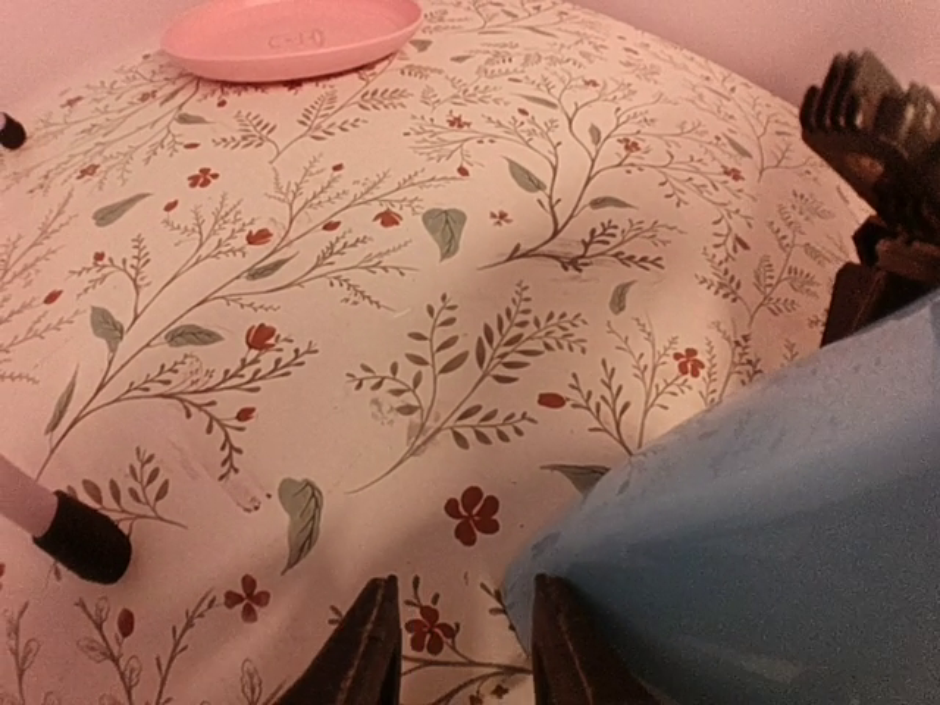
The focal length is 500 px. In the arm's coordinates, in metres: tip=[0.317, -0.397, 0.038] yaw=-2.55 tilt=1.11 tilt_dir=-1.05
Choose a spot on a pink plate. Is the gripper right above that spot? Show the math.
Pink plate: pixel (226, 40)
Spot straight below the gripper: (450, 617)
Offset right in the image: about -0.185 m
Offset up in the image: about 0.360 m
Image right, in the arm's axes = (cos(yaw), sin(yaw)) = (cos(-2.55), sin(-2.55)) = (-0.830, -0.558)
Image up, in the arm's axes = (-sin(yaw), cos(yaw)) = (0.558, -0.830)
Move = offset right * image right + offset up * image up = -0.185 * (-0.830, -0.558) + 0.360 * (0.558, -0.830) = (0.354, -0.196) m
New position = tip + move = (0.317, -0.397) + (0.354, -0.196) = (0.671, -0.593) m
Length of the move = sqrt(0.354^2 + (-0.196)^2) = 0.405 m
Lined up (within 0.02 m)? 0.405 >= 0.02, so no
